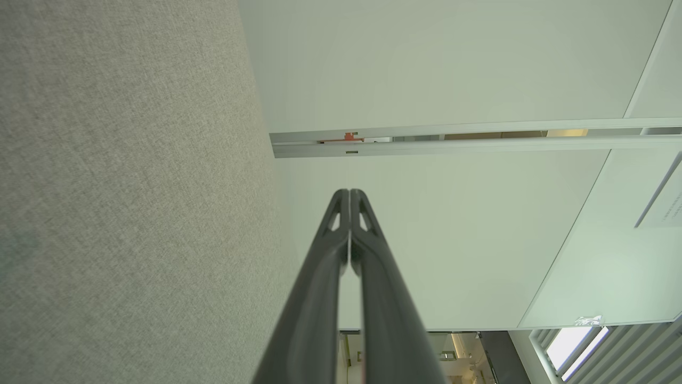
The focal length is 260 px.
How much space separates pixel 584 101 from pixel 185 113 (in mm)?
884

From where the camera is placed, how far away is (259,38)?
624 mm

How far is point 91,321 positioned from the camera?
5.43 inches

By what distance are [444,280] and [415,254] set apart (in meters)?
0.183

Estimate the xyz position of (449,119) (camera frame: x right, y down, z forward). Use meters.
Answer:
(0.292, -0.174, 0.696)

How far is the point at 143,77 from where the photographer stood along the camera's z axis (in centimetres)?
17.3

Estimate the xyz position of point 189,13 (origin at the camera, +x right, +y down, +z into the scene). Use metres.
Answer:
(-0.132, -0.150, 0.223)

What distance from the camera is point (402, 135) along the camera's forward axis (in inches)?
28.72

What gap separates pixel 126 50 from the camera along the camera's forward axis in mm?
159

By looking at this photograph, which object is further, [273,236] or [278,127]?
[278,127]

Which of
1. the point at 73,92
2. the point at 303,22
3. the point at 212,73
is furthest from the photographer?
the point at 303,22

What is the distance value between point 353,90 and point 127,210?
600 mm

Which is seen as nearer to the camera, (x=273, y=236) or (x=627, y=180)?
(x=273, y=236)

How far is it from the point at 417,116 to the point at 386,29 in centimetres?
22.6

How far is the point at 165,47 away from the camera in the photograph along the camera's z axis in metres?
0.192

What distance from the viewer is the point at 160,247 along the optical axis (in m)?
0.186

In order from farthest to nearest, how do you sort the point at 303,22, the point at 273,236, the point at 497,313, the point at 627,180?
1. the point at 497,313
2. the point at 627,180
3. the point at 303,22
4. the point at 273,236

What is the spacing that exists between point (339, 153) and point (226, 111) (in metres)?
0.499

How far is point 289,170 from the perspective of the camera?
80.2cm

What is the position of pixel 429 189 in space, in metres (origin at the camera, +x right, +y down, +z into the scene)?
(0.274, 0.018, 0.805)

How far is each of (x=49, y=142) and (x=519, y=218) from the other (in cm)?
101.8

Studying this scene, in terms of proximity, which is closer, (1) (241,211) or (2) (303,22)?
(1) (241,211)

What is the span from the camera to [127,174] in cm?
16.1
